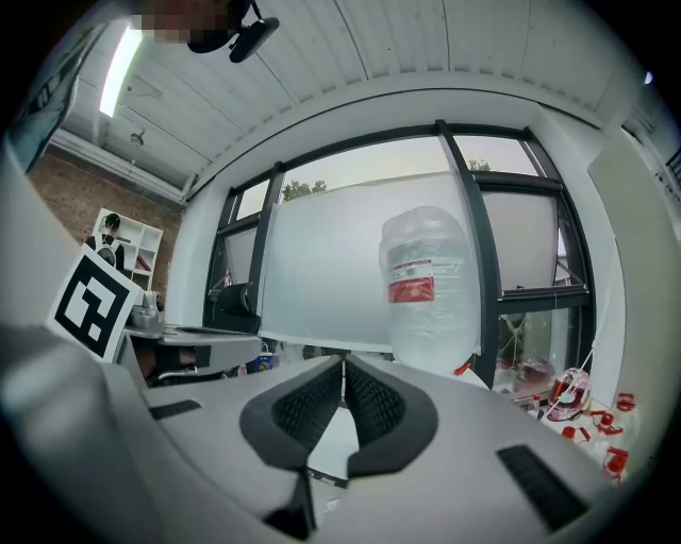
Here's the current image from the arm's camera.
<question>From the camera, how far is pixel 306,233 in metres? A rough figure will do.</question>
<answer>1.3 metres</answer>
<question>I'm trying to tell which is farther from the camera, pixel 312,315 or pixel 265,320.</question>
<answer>pixel 265,320</answer>
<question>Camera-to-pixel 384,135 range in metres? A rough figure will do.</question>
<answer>1.2 metres</answer>
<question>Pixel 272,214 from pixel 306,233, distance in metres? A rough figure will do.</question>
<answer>0.5 metres</answer>
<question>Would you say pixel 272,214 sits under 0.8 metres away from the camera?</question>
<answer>no</answer>
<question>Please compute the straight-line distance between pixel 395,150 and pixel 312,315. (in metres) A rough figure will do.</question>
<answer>1.5 metres</answer>
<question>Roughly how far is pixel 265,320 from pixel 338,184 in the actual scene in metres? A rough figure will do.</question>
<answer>1.3 metres</answer>
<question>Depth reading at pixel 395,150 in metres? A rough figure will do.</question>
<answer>1.1 metres</answer>
